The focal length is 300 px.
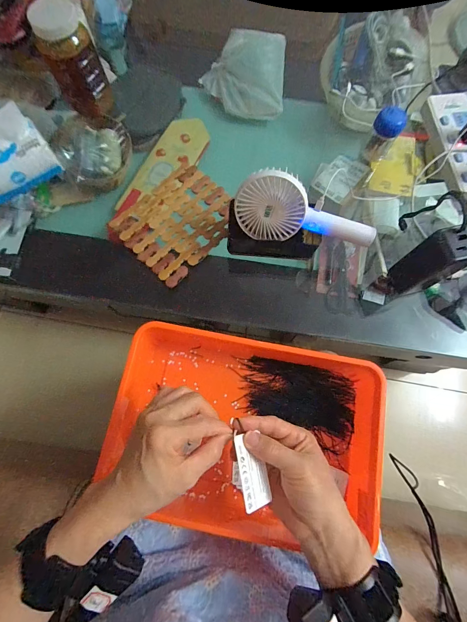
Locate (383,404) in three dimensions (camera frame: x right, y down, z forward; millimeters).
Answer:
(175, 110, 352)

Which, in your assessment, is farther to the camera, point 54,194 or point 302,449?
point 54,194

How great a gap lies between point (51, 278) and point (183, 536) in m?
0.642

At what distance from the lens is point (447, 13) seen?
1508 millimetres

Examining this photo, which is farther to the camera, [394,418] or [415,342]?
[394,418]

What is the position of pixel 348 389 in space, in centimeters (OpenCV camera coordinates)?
(16.1, 11.0, 41.9)

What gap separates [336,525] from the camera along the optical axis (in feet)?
0.868

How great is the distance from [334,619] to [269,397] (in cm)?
22.0

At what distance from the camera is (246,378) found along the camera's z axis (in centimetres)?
42.4

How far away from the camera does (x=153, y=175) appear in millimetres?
750

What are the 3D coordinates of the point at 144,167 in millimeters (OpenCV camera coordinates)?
(-224, -359, 754)

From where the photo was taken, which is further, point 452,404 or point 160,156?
point 452,404

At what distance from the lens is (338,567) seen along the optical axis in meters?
0.259

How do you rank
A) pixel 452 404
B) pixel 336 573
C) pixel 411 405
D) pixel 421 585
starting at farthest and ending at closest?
pixel 411 405 > pixel 452 404 > pixel 421 585 > pixel 336 573

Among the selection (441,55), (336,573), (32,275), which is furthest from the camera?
(441,55)

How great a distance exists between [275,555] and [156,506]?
8.56 inches

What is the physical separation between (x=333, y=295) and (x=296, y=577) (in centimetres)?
50.0

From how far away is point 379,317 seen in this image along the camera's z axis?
66.0cm

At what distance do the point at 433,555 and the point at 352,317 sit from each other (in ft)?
1.388

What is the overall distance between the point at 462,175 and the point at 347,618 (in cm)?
65.8

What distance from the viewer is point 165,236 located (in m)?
0.524

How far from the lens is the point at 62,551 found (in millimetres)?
241

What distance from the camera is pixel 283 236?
1.495ft
